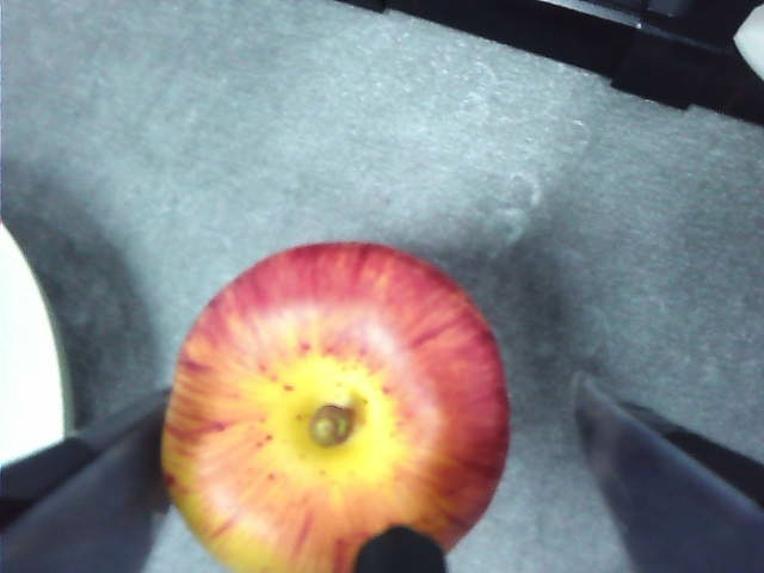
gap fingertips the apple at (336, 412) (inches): 1.6
